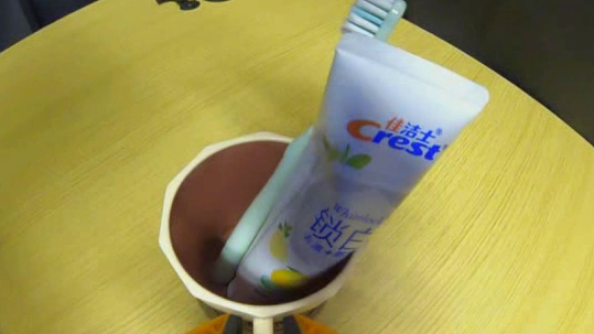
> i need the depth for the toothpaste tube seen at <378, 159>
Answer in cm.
I'd say 8.3 cm.
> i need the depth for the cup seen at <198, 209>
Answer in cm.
I'd say 13.9 cm.
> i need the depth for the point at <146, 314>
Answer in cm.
I'd say 20.1 cm.
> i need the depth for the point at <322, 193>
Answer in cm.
I'd say 9.5 cm.
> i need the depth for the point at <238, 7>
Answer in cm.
I'd say 40.5 cm.
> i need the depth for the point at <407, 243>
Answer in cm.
I'd say 24.1 cm.
